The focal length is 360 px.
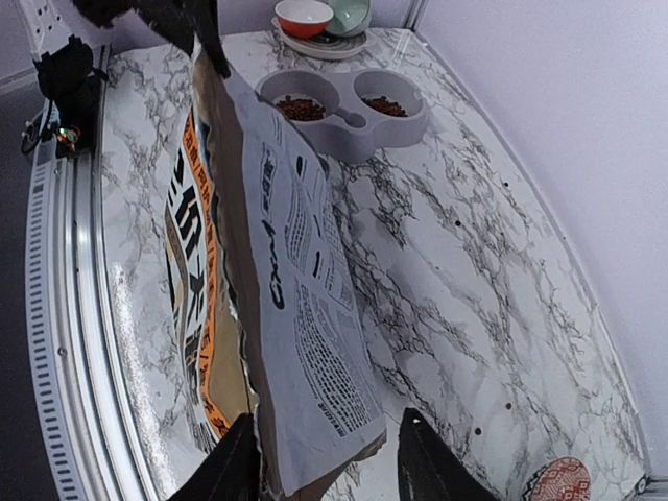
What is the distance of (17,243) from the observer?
380mm

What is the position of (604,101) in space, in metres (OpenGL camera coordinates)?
(0.458, 0.240, -0.432)

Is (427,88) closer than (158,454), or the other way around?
(158,454)

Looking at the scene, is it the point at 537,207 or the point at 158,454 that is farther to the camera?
the point at 537,207

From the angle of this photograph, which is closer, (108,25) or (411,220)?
(108,25)

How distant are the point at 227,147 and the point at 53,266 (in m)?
0.401

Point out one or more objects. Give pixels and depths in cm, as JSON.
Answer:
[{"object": "grey feeder", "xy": [344, 135], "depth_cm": 50.1}]

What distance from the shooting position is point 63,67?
0.370 meters

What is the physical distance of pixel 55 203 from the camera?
1.369 ft

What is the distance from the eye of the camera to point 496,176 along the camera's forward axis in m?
0.590

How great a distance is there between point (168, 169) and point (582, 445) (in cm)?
74.8

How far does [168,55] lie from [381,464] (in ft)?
2.499

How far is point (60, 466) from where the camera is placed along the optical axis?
0.280m

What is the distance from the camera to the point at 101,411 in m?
0.322

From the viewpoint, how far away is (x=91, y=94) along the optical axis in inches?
18.89

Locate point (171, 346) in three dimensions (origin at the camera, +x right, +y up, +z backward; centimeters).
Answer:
(-17.4, -11.0, -37.3)

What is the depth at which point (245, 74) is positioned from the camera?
0.592 meters

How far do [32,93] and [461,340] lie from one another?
0.870 metres
